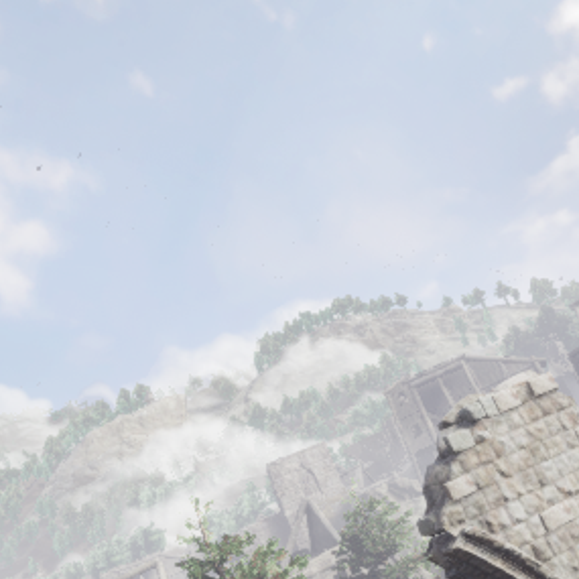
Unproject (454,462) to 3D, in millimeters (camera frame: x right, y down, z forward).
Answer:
(2388, 2522, 9248)

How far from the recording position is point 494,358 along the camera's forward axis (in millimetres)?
52525

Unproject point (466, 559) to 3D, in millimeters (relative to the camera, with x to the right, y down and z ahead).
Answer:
(2378, 3643, 8544)

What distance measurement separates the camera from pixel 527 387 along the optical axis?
10188 millimetres

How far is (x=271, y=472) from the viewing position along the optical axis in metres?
61.0

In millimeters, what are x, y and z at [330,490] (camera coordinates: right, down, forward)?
(3915, 19073, 60487)

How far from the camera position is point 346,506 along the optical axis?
59876 millimetres

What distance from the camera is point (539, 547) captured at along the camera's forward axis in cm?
896

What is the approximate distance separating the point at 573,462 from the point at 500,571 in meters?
2.28

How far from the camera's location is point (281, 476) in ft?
200

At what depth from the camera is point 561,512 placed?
30.4ft

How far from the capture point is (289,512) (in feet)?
195

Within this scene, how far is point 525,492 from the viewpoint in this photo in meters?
9.30
